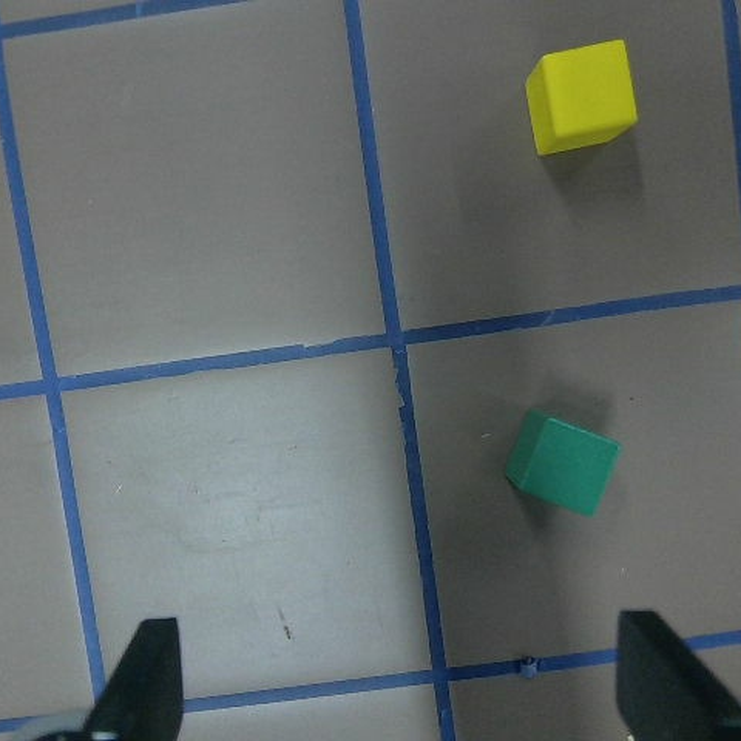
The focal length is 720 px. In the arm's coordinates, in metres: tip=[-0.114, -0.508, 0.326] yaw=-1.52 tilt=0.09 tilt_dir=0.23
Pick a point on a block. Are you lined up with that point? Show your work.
Block: pixel (578, 88)
Spot straight below the gripper: (367, 443)
Gap right in the image ≈ 0.129 m
Gap up in the image ≈ 0.216 m
Image right, in the arm's axes = (cos(yaw), sin(yaw)) = (cos(-1.52), sin(-1.52)) = (0.051, -0.999)
Image up, in the arm's axes = (-sin(yaw), cos(yaw)) = (0.999, 0.051)
Move = gap right × image right + gap up × image up = 0.129 × (0.051, -0.999) + 0.216 × (0.999, 0.051) = (0.222, -0.118) m
Target = tip + move = (-0.114, -0.508) + (0.222, -0.118) = (0.108, -0.626) m
Distance to move = √(0.222² + (-0.118)²) = 0.251 m
Lined up (within 0.02 m)? 0.251 ≥ 0.02, so no
